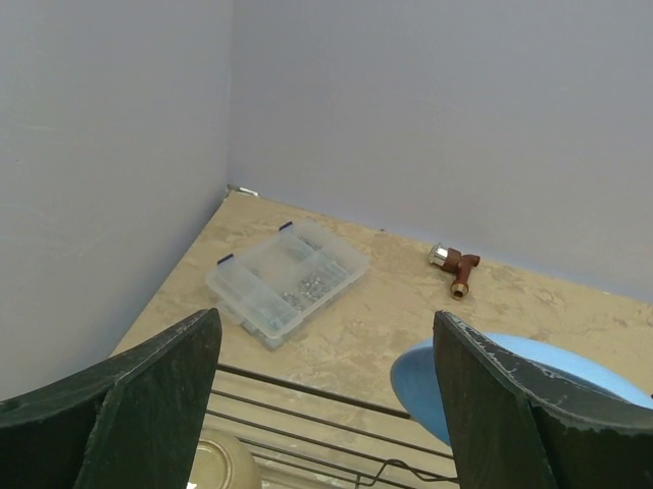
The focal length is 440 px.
Query: i need the depth for the spot at pixel 535,42
A) 284 millimetres
B) 70 millimetres
C) 141 millimetres
D) 573 millimetres
Result: D)
Query: Kindly provide the distance between the spot at pixel 606,86 and the spot at pixel 535,42.
A) 50 millimetres
B) 77 millimetres
C) 33 millimetres
D) 118 millimetres
Result: D)
Query: At what distance from the camera does the spot at pixel 229,311 appear?
A) 588 millimetres
B) 954 millimetres
Result: A)
Query: Tell me which of the spot at pixel 606,86 and the spot at pixel 274,118 is more distant from the lens.
A) the spot at pixel 606,86
B) the spot at pixel 274,118
Result: B)
